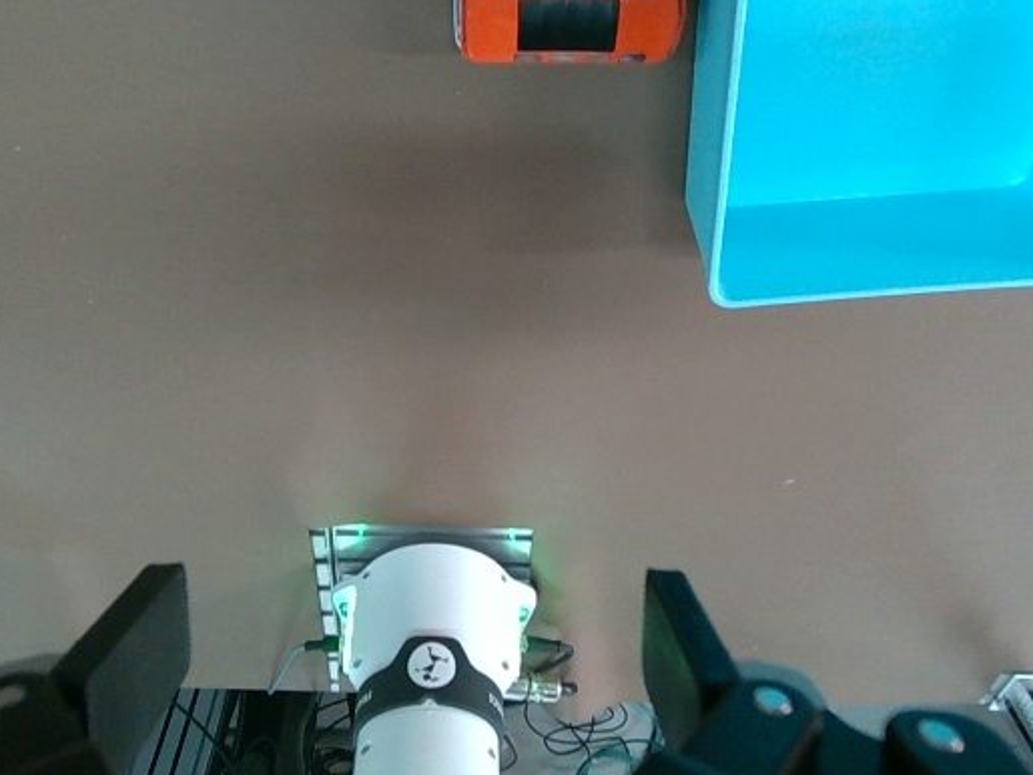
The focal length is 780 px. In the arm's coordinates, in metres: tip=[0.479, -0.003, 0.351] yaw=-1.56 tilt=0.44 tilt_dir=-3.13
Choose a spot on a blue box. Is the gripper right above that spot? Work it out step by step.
Blue box: pixel (903, 91)
Where the gripper would land: (447, 90)
Error right in the picture ≈ 0.272 m
Error up in the picture ≈ 0.001 m
Picture right, in the arm's axes = (cos(yaw), sin(yaw)) = (cos(-1.56), sin(-1.56)) = (0.011, -1.000)
Picture up, in the arm's axes = (-sin(yaw), cos(yaw)) = (1.000, 0.011)
Move = error right · picture right + error up · picture up = 0.272 · (0.011, -1.000) + 0.001 · (1.000, 0.011) = (0.004, -0.272) m
Target = tip + move = (0.479, -0.003) + (0.004, -0.272) = (0.483, -0.275) m
Distance to move = √(0.004² + (-0.272)²) = 0.272 m
Lined up (within 0.02 m)? 0.272 ≥ 0.02, so no
